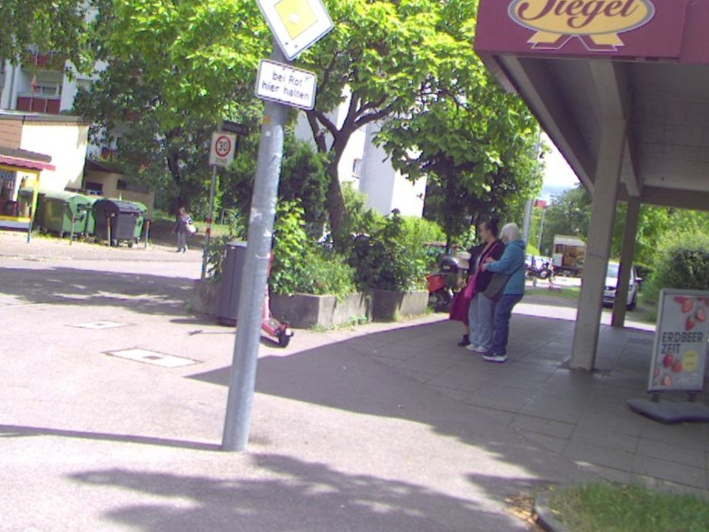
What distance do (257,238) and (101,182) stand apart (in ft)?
79.1

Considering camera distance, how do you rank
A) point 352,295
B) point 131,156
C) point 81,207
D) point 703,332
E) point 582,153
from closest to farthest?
1. point 703,332
2. point 352,295
3. point 582,153
4. point 81,207
5. point 131,156

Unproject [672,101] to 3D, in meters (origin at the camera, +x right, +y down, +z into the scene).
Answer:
(3.79, -1.89, 9.98)

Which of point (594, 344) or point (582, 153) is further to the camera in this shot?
point (582, 153)

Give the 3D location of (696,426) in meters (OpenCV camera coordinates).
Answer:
(3.12, 1.40, 7.71)

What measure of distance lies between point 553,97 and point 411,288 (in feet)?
18.8

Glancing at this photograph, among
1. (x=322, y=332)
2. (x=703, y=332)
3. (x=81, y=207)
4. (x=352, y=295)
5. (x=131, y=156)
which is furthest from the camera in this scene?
(x=131, y=156)

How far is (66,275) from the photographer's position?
16560 mm

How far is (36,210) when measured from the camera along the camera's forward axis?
26772mm

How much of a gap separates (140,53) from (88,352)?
6.88 meters

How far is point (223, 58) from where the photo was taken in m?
11.9

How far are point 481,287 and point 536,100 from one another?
8.19 feet

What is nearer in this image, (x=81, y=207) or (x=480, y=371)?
(x=480, y=371)

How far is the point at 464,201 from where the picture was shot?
17283 mm

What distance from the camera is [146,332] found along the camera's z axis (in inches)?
382

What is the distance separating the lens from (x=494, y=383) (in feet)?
28.3

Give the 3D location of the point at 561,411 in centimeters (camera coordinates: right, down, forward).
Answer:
(187, 128, 762)

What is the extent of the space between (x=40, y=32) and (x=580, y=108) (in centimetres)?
1442

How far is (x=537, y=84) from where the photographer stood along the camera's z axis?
8477 mm

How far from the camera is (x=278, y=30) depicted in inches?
196

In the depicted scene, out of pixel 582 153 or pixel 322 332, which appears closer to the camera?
pixel 322 332

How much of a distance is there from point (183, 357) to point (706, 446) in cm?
495

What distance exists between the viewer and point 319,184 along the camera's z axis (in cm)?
1152
